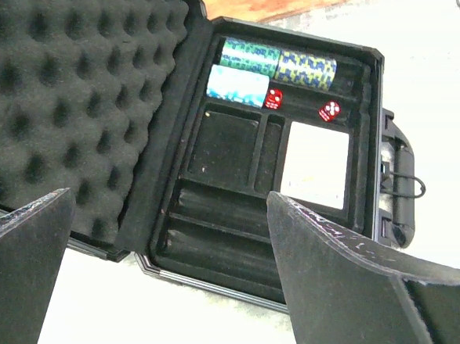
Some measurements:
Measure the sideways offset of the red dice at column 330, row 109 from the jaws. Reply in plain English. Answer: The side offset from the fingertips to the red dice at column 330, row 109 works out to 178 millimetres to the right.
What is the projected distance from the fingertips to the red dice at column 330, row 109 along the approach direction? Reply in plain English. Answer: Along the tool axis, the red dice at column 330, row 109 sits beyond the tool tip by 218 millimetres.
